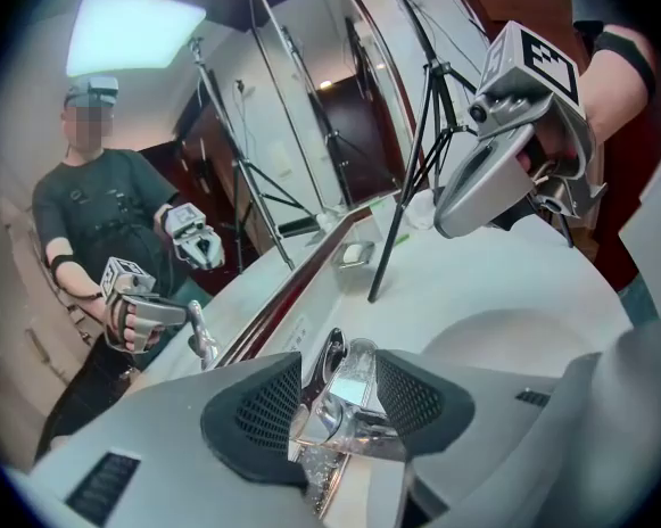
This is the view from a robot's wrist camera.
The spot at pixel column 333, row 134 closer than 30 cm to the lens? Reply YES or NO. NO
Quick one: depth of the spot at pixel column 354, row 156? 67.3 cm
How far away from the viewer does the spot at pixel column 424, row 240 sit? 46.8 cm
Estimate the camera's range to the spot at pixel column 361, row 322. 30.9 cm
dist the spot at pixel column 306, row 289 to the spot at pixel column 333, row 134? 66.6 cm
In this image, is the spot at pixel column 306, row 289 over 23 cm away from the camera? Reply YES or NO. YES
